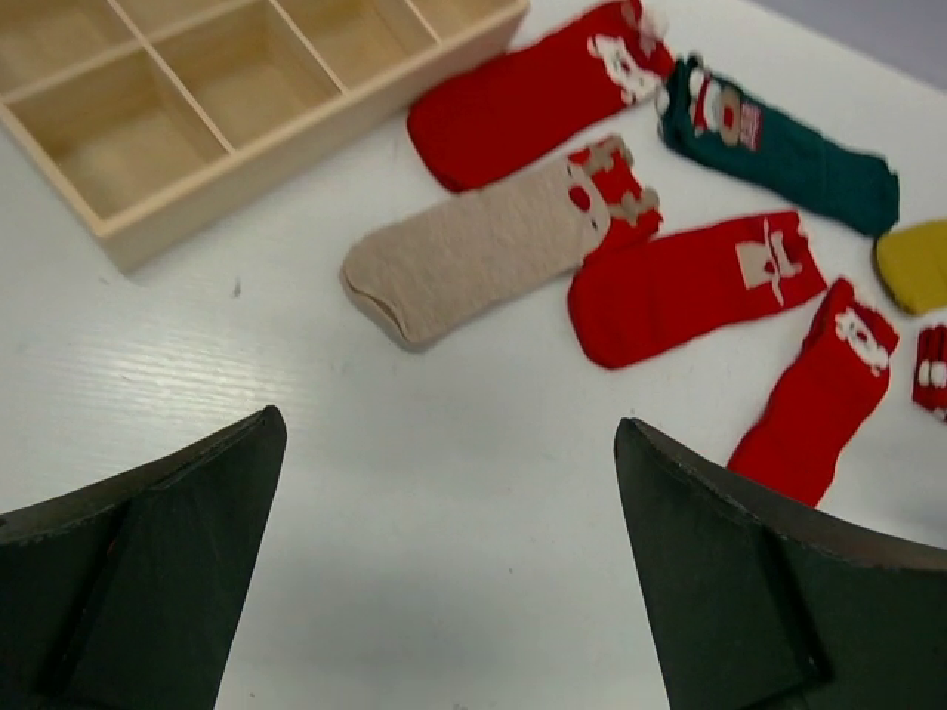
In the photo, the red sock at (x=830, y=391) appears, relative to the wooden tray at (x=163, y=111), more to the right.
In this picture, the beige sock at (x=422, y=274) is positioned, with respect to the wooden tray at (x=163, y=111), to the right.
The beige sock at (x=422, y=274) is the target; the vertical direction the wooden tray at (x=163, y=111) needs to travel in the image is down.
